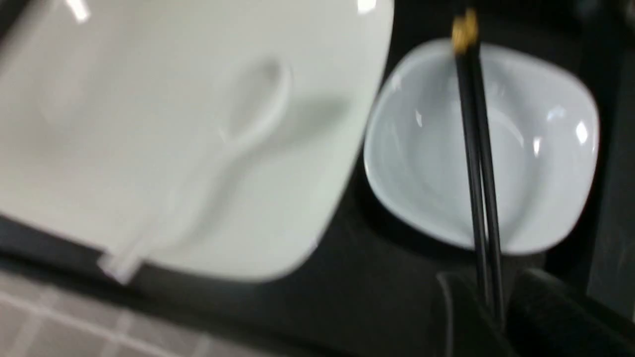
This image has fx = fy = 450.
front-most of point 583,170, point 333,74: point 583,170
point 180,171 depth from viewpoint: 297 millimeters
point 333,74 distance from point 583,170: 167 millimeters
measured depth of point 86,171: 297 millimeters
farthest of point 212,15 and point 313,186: point 212,15
